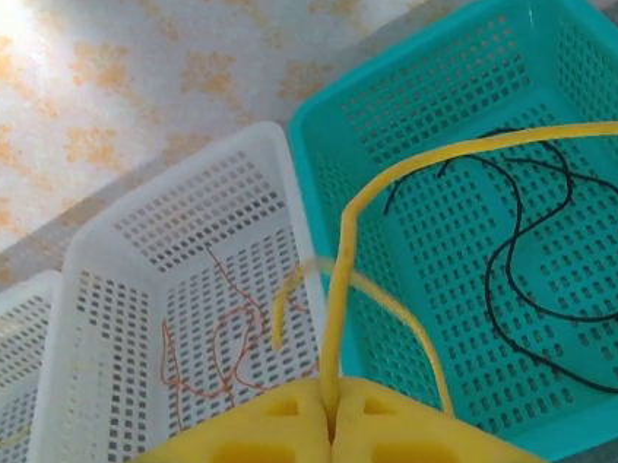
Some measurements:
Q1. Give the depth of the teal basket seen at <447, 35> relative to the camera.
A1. Approximately 481 mm.

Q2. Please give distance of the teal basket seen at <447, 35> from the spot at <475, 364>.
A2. Estimated: 274 mm.

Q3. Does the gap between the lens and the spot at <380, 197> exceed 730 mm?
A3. no

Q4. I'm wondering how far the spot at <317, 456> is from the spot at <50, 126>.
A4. They're about 554 mm apart.

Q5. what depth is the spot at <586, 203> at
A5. 441 mm or so.

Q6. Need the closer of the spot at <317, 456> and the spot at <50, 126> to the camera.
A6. Closer: the spot at <317, 456>

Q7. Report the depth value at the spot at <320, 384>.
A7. Estimated at 88 mm.

